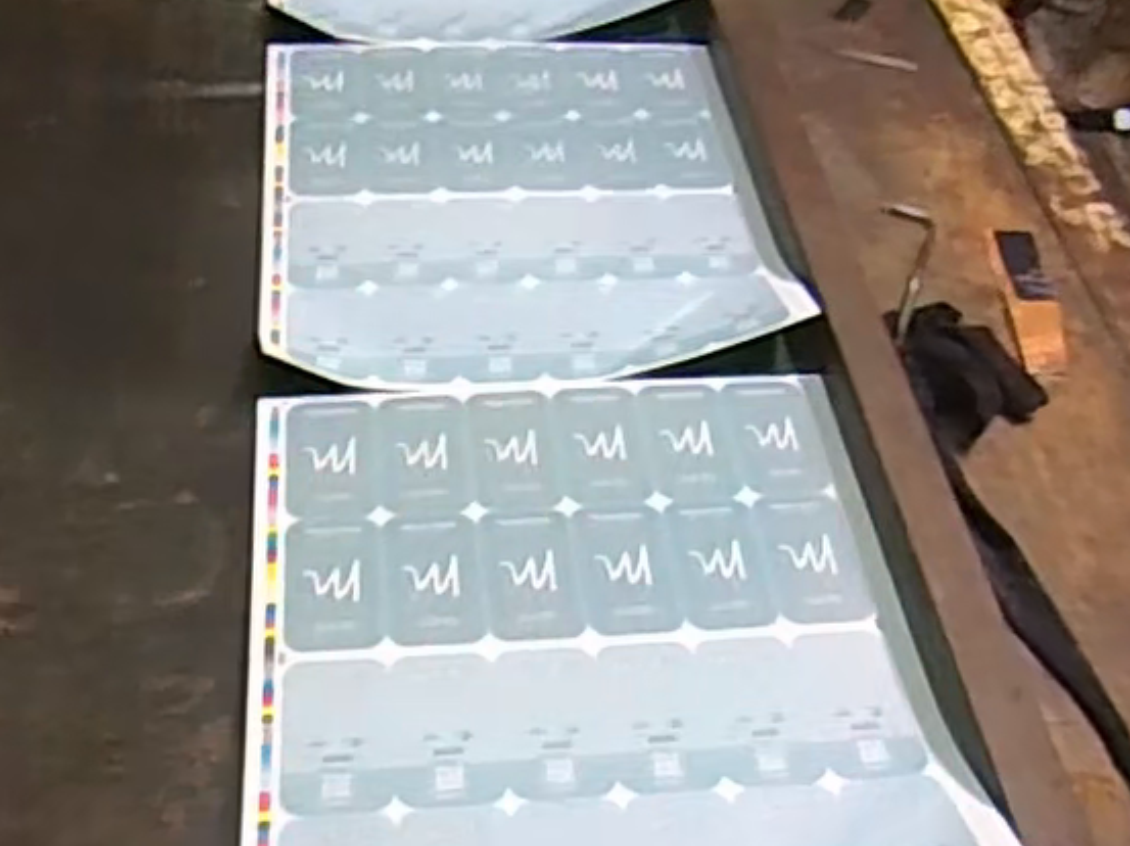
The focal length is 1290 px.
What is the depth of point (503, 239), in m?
0.919
